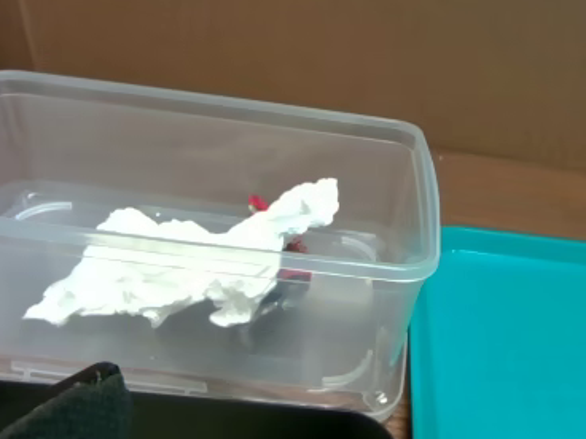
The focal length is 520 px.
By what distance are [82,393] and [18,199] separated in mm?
390

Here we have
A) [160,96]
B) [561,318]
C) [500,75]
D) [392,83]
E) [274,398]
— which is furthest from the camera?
[392,83]

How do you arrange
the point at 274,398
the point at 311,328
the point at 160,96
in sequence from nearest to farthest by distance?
the point at 311,328, the point at 274,398, the point at 160,96

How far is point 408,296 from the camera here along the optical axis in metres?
0.233

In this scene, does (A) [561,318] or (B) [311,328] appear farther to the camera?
(A) [561,318]

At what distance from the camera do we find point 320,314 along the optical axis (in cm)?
25.3

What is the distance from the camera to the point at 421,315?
0.344 meters

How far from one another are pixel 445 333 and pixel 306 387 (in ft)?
0.348

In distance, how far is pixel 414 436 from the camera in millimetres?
256

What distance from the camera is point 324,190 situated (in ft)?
1.071

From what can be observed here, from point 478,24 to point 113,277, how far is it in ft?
1.443

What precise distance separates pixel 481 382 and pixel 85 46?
0.610 metres

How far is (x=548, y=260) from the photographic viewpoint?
16.06 inches

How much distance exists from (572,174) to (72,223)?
0.516 meters

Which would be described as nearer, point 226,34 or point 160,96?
point 160,96

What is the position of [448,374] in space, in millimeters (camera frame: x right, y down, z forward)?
(94, 95, 306)

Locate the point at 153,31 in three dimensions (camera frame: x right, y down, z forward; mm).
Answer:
(-160, -222, 635)

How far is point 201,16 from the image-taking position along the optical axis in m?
0.607

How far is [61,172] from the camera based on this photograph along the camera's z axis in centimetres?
43.7

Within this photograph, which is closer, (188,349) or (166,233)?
(188,349)

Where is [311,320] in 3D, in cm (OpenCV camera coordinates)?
(1.0, 5.0, 25.7)

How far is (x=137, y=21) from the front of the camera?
2.087 feet

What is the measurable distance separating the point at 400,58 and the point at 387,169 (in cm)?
23.4
